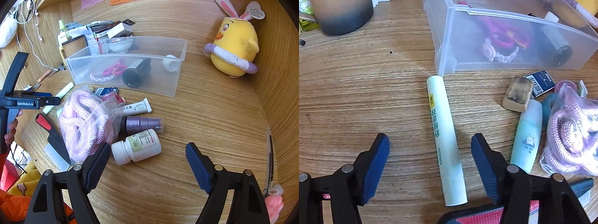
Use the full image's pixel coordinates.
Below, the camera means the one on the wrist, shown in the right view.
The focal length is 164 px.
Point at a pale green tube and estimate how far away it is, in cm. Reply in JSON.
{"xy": [446, 141], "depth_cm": 11.3}
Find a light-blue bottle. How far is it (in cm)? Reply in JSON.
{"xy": [527, 136], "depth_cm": 11.7}
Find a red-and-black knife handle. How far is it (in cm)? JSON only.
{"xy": [473, 221], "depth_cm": 8.1}
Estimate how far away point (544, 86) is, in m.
0.156
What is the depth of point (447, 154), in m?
0.108
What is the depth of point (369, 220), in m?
0.088
